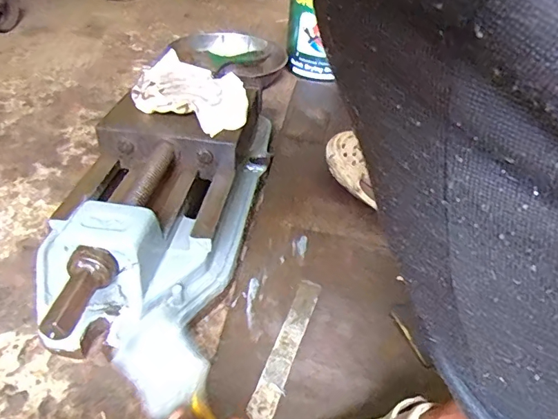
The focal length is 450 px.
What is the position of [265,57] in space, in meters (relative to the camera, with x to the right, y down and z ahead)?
(-0.030, -0.347, 1.005)

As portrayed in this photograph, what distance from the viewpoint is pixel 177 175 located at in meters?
0.563

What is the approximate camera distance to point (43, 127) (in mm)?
798

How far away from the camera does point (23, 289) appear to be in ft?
1.701

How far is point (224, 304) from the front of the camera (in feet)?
1.647

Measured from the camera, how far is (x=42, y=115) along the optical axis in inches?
32.61

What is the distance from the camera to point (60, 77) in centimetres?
94.7

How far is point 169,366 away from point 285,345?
151mm

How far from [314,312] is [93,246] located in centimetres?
23.4

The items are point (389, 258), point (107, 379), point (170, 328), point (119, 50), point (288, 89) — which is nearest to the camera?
point (170, 328)

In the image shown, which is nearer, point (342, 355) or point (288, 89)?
point (342, 355)

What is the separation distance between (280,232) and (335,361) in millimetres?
187

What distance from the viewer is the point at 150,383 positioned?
33.3 centimetres

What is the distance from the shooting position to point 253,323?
477mm

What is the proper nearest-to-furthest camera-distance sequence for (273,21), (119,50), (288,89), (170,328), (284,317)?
1. (170,328)
2. (284,317)
3. (288,89)
4. (119,50)
5. (273,21)

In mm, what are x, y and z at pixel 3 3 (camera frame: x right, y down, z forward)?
(-694, -520, 1121)

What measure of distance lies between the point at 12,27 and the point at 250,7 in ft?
2.177

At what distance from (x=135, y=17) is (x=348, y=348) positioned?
117.6 centimetres

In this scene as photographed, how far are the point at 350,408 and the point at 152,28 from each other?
111.6 cm

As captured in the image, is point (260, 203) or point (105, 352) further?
point (260, 203)

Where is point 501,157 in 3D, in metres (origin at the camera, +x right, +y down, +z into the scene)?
(0.105, -0.024, 0.208)

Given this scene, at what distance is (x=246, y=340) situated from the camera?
45.9 centimetres
